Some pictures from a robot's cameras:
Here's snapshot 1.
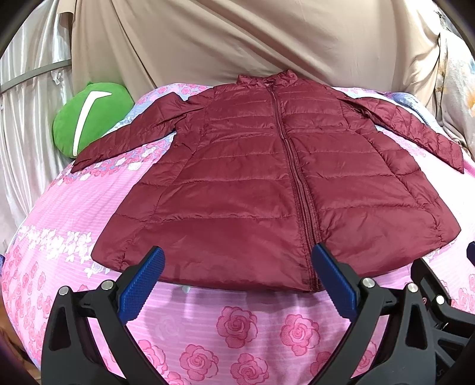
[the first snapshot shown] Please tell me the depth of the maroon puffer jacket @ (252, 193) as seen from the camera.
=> About 21.8 centimetres.
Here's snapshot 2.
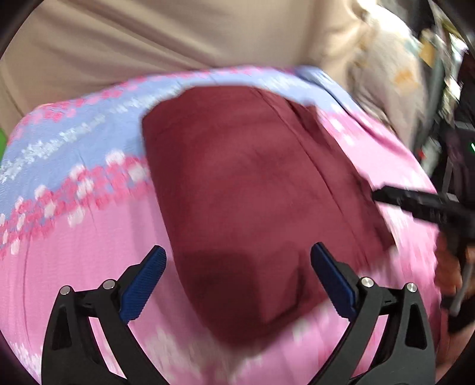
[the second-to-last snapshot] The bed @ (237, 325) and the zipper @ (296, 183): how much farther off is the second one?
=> About 9.9 centimetres.
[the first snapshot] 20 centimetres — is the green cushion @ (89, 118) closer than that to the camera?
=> No.
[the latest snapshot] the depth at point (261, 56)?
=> About 49.1 centimetres.
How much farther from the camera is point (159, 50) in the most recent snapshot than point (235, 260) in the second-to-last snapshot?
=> 19.9 centimetres.
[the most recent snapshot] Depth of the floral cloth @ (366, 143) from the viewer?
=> About 39.4 centimetres.
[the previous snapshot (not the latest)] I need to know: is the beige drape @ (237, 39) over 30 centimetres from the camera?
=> Yes.
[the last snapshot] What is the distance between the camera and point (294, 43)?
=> About 46.8 centimetres.
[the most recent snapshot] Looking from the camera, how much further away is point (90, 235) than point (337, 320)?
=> About 5.2 centimetres.
